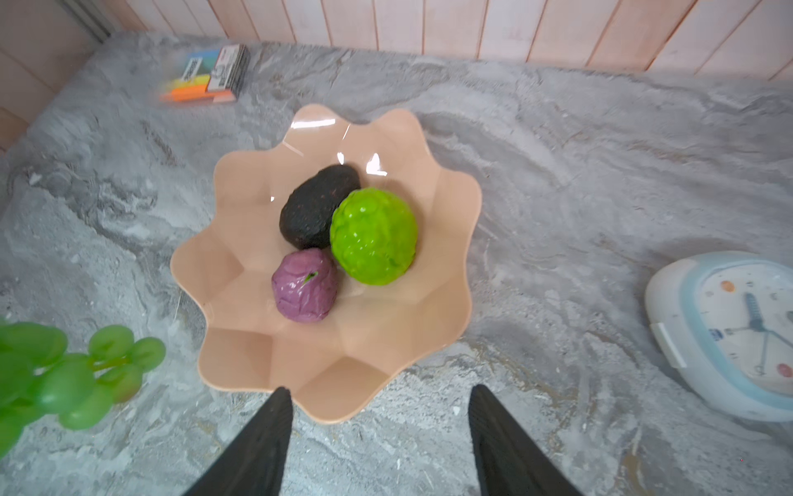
A case fits the purple ball at pixel (304, 277) snugly. Would there be room to spare if the fruit bowl at pixel (337, 358) were put in it instead? Answer: no
If you moved each item into the custom-cut foam slot meant for the other, which would drop in easily, the bright green bumpy ball at pixel (373, 226) or the fruit bowl at pixel (337, 358)? Answer: the bright green bumpy ball
